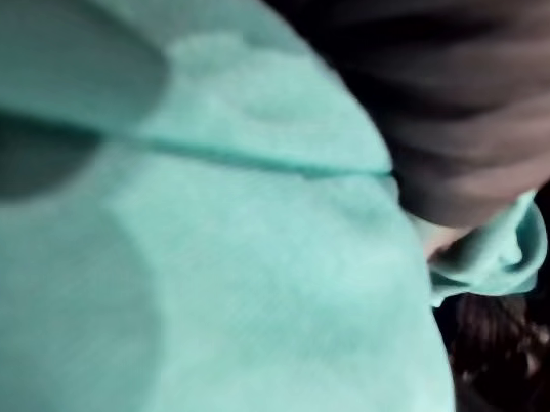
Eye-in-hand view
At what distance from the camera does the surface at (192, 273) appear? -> Looks like 6.9 centimeters.
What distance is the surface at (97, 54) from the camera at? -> 6.1 centimeters, roughly.
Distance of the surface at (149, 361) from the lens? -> Around 6.5 centimeters.
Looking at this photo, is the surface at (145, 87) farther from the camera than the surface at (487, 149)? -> no
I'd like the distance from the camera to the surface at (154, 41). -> 6.7 centimeters.
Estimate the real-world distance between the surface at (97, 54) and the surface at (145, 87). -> Around 0.9 centimeters.
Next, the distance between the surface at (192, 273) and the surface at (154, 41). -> About 5.0 centimeters.
